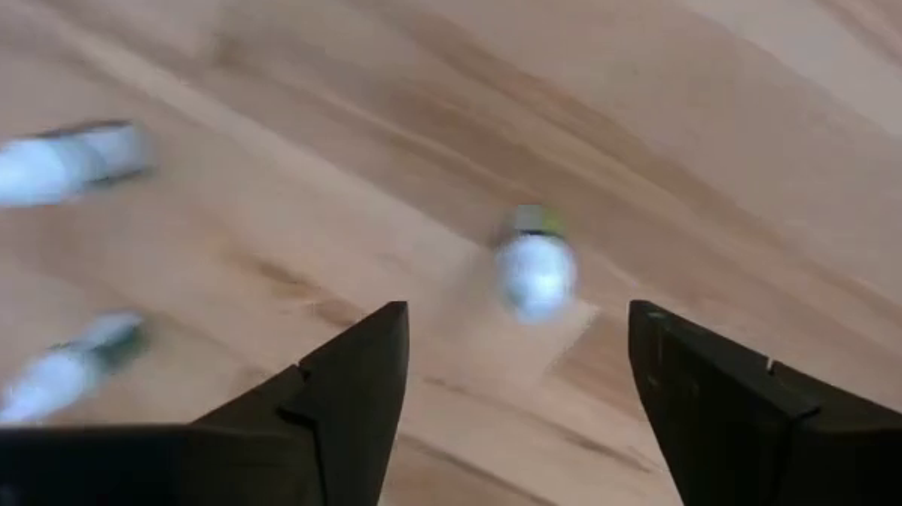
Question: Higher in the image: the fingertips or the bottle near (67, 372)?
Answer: In the image, the fingertips appear higher than the bottle near (67, 372).

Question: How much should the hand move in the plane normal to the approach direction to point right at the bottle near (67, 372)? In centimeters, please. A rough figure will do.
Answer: Go 15 cm left and 4 cm down.

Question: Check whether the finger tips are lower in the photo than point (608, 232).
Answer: Yes.

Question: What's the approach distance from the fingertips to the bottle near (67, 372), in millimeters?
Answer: About 38 mm, forward only.

